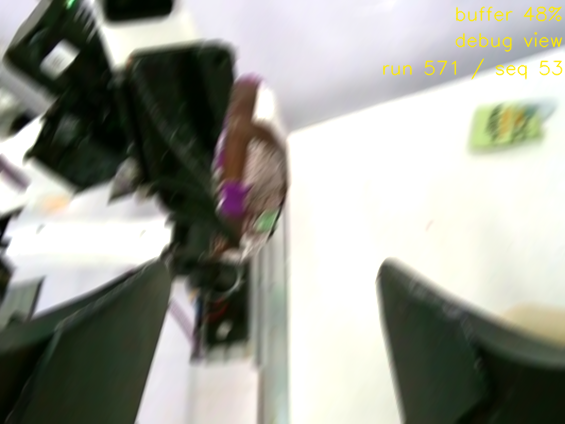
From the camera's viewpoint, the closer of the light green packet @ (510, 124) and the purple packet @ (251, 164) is the purple packet.
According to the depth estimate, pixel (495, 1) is 61 centimetres from the camera.
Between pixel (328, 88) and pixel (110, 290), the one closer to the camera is pixel (110, 290).
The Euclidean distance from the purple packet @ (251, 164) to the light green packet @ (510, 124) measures 52 centimetres.
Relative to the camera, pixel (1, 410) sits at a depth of 6 centimetres.
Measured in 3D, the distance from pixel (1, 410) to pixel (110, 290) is 5 centimetres.
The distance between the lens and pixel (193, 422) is 55 centimetres.
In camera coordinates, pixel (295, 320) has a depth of 57 centimetres.
